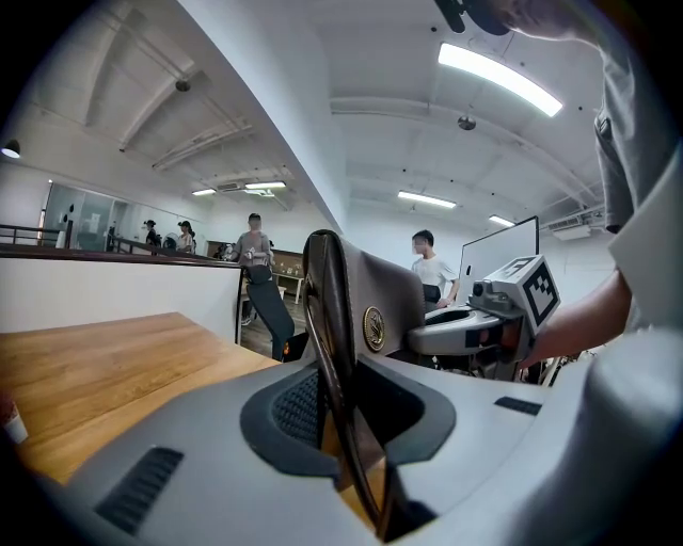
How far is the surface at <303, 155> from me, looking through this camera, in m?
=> Maybe 1.545 m.
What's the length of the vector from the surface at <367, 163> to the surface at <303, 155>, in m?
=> Around 2.110 m.
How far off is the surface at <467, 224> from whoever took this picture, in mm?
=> Roughly 4073 mm.
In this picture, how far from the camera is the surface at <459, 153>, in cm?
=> Roughly 206.7 cm.
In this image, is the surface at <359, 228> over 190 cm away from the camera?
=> Yes.
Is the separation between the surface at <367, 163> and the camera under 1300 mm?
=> No.
